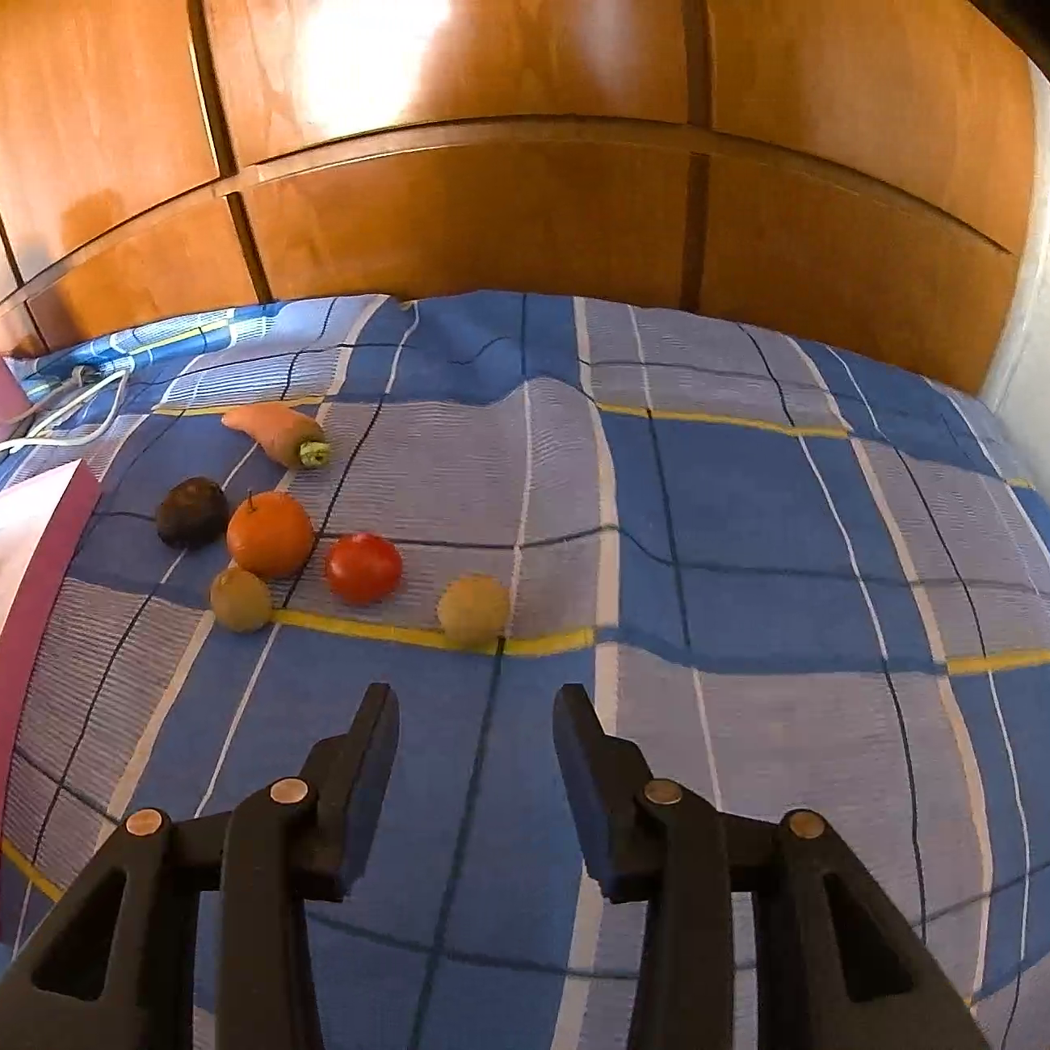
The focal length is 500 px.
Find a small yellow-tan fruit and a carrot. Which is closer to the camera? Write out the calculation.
Small yellow-tan fruit: at (474, 603), depth: about 17.3 cm
Carrot: at (285, 435), depth: about 24.3 cm
Comparison: 17.3 < 24.3
Closer to the camera: small yellow-tan fruit
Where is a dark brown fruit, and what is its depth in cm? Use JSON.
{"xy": [191, 515], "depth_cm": 22.0}
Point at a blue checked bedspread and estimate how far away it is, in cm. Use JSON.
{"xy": [801, 573], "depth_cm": 18.5}
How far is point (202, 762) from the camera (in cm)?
15.4
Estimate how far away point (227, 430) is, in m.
0.294
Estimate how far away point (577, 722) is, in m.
0.099
